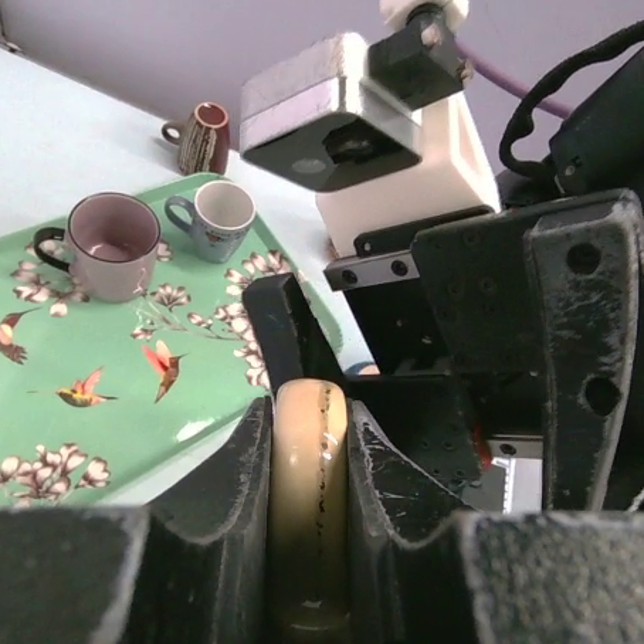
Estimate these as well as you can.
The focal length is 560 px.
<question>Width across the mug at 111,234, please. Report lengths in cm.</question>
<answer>roughly 10 centimetres</answer>
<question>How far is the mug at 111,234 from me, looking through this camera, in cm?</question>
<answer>That's 62 centimetres.</answer>
